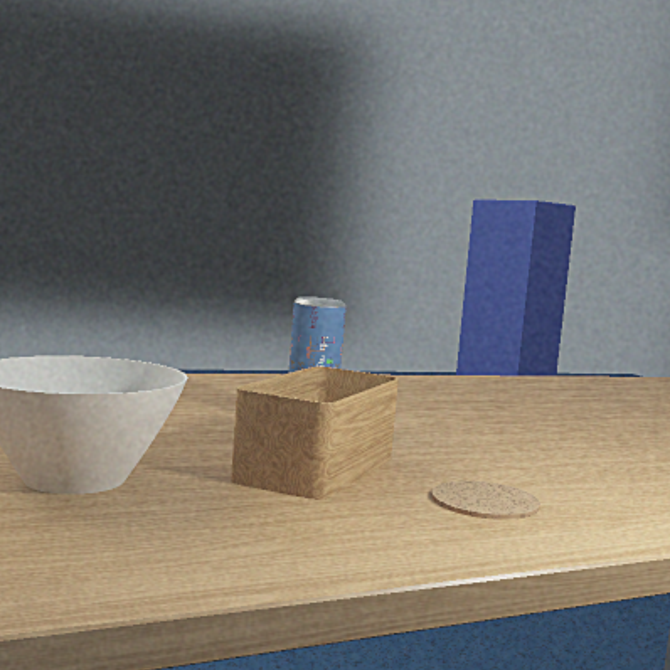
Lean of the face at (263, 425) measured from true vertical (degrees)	0 deg
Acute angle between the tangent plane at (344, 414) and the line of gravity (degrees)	0 deg
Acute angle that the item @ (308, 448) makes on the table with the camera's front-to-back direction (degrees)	24 deg
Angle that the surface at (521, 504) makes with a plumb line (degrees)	89 deg
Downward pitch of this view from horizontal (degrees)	7 deg
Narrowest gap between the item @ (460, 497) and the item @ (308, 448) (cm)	6.6cm
